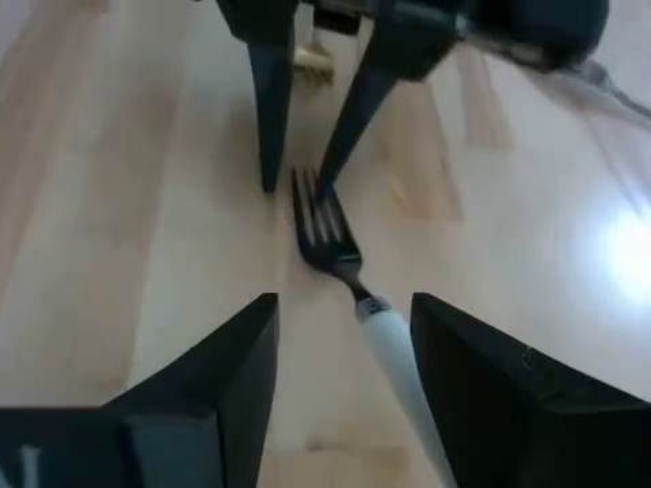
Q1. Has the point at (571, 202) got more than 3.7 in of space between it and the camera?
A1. Yep.

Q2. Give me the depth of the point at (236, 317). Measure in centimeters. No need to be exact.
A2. In camera coordinates, the point at (236, 317) has a depth of 9 cm.

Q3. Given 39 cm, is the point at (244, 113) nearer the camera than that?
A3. Yep.

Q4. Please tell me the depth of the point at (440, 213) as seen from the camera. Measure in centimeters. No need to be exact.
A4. The distance between the lens and the point at (440, 213) is 20 cm.

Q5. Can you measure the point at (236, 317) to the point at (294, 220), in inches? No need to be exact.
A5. The Euclidean distance from the point at (236, 317) to the point at (294, 220) measures 4 in.

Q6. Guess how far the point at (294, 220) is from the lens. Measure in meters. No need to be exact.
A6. Looking through the camera, the point at (294, 220) is about 0.18 m away.

